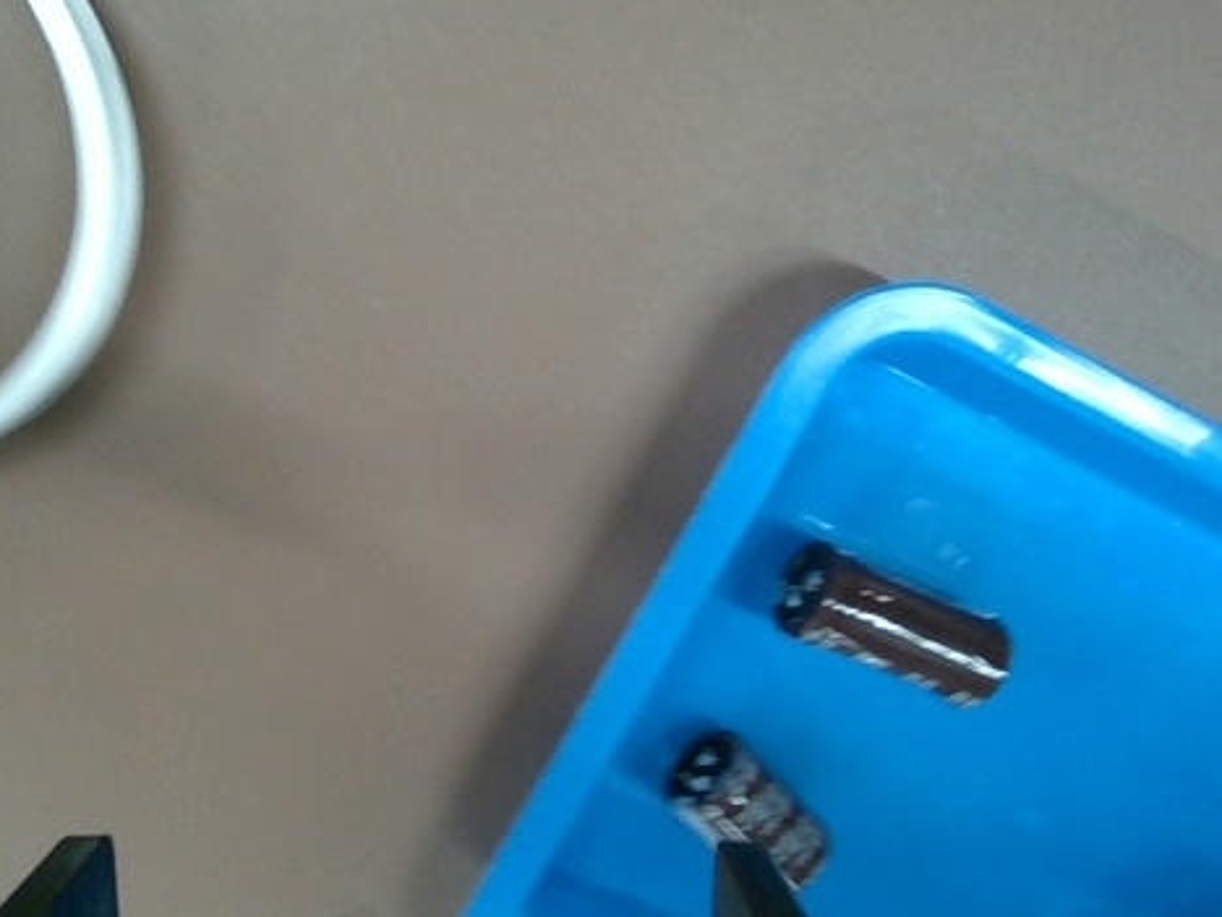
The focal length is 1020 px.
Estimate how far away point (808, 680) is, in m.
0.317
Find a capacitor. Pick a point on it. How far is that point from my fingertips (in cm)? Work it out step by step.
Where the fingertips would meet: pixel (414, 895), depth ≈ 16.4 cm
Capacitor: pixel (844, 607), depth ≈ 27.9 cm
Ahead = object depth - fingertip depth = 27.9 - 16.4 = 11.5 cm
Right of the fingertips ≈ 11.2 cm
Down from the fingertips ≈ -3.6 cm
Straight-line distance = sqrt(ahead^2 + right^2 + down^2) = sqrt(11.5^2 + 11.2^2 + (-3.6)^2) = 16.5 cm
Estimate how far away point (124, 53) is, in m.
0.259
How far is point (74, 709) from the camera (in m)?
0.318
